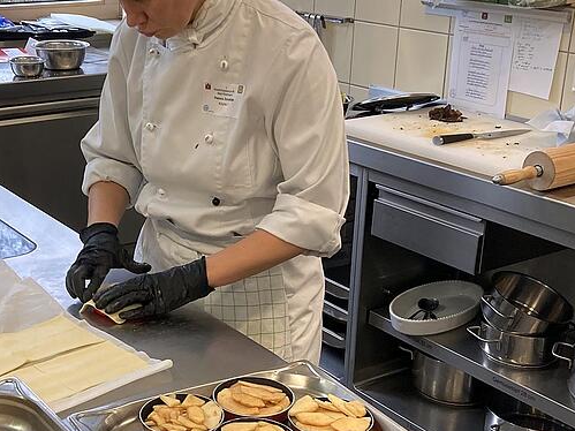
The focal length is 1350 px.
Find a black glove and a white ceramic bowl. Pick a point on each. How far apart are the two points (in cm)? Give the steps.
Black glove: at (157, 292), depth ~ 225.6 cm
White ceramic bowl: at (446, 311), depth ~ 346.2 cm
Gap in the image plane ~ 72.7 cm
Depth gap = 346.2 - 225.6 = 120.6 cm
Straight-line distance = sqrt(gap in the image plane**2 + depth gap**2) = sqrt(72.7**2 + 120.6**2) = 140.8 cm
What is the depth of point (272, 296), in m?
2.432
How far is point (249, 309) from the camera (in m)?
2.436
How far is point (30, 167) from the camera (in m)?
3.895
